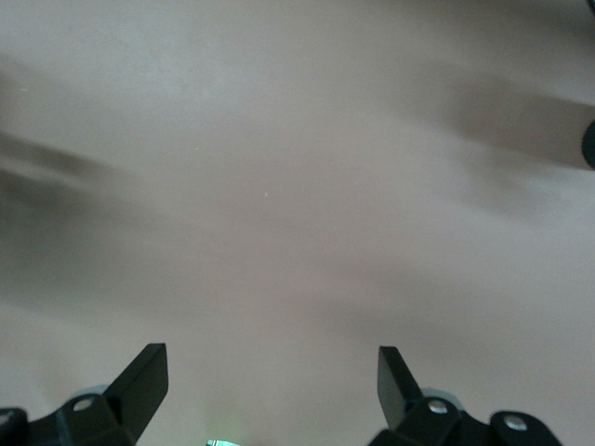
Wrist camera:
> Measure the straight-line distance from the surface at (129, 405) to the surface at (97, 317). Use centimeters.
Best guess: 60.5 centimeters.
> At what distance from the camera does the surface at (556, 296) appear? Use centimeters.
The depth is 61.1 centimeters.
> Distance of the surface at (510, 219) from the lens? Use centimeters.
Looks like 58.7 centimeters.
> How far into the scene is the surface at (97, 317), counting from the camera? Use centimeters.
Somewhere near 63.2 centimeters.
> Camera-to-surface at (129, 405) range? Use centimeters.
About 11.8 centimeters.
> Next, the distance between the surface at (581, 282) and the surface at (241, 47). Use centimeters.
Straight line: 67.8 centimeters.
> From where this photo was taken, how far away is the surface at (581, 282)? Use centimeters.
Depth: 60.5 centimeters.
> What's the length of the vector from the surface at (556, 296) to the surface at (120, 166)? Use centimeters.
Around 76.2 centimeters.
